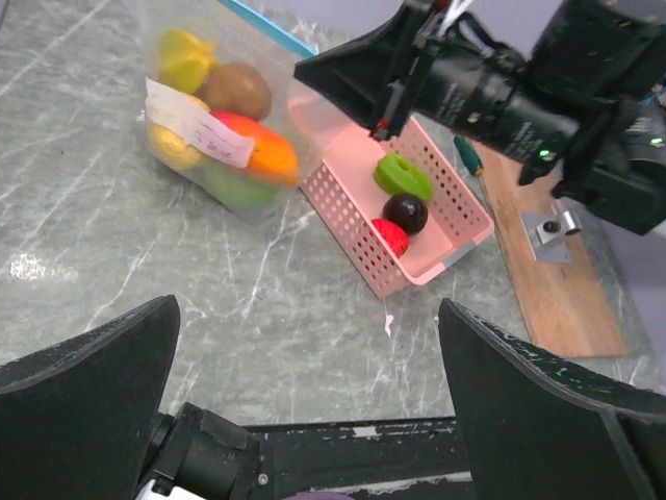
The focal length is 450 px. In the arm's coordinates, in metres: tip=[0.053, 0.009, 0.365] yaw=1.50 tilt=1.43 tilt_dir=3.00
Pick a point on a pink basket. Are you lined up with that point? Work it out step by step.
Pink basket: at (344, 193)
Spot straight below the gripper: (154, 438)
Error right in the picture ~ 0.161 m
Error up in the picture ~ 0.286 m
Picture right, in the arm's axes = (cos(yaw), sin(yaw)) = (cos(1.50), sin(1.50)) = (0.071, 0.997)
Picture up, in the arm's axes = (-sin(yaw), cos(yaw)) = (-0.997, 0.071)
Move = error right * picture right + error up * picture up = 0.161 * (0.071, 0.997) + 0.286 * (-0.997, 0.071) = (-0.274, 0.181) m
Goal = tip + move = (0.053, 0.009) + (-0.274, 0.181) = (-0.221, 0.190) m
Distance to move = sqrt((-0.274)**2 + 0.181**2) = 0.328 m
Lined up (within 0.02 m)? 0.328 >= 0.02, so no
